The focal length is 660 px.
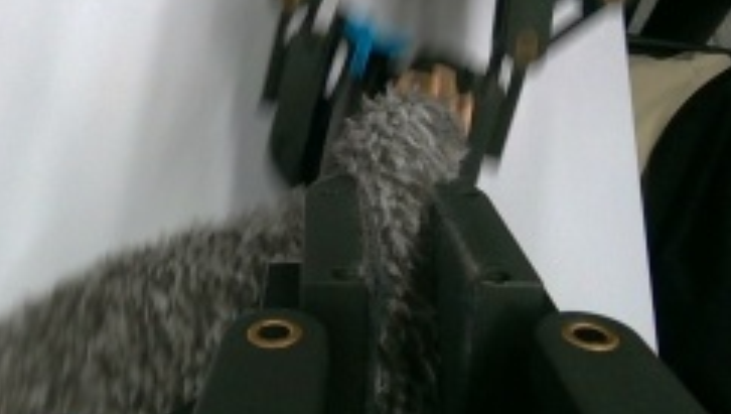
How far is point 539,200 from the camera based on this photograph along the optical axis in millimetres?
205

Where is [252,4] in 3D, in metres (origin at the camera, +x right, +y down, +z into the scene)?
(-0.037, -0.067, 0.212)

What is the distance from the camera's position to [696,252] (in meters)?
0.294

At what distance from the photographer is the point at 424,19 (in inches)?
8.59

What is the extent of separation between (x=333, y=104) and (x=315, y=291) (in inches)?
3.49

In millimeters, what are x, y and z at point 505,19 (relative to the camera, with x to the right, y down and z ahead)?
(31, -42, 146)

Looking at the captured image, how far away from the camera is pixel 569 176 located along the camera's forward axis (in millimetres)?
209

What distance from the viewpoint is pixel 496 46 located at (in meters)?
0.150

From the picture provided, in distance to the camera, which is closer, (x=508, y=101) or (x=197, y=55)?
(x=508, y=101)

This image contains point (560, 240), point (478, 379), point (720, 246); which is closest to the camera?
point (478, 379)

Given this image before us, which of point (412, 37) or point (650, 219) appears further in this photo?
point (650, 219)

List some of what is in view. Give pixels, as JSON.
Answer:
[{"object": "cloth", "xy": [188, 321]}]

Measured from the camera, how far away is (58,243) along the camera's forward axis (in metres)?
0.180

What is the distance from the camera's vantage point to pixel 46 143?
188mm

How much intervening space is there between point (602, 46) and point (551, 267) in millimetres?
82

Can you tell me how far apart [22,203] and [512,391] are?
0.516 feet

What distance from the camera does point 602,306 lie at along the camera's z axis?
0.197 meters

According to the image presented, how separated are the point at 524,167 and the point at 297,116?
85 millimetres
